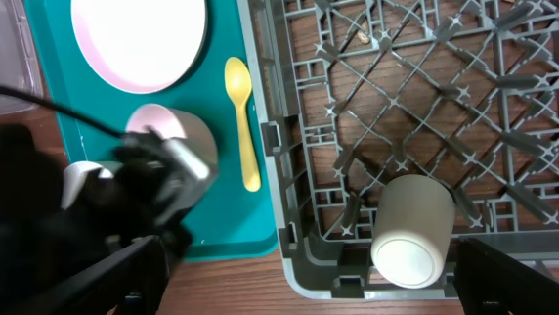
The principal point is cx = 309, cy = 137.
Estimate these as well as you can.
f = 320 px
**Question:** To reach the white cup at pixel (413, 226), what x, y, z offset in mm should be added to the fingertip position? Axes are the camera's: x right, y down, z forward.
**Answer:** 82, 35, 155

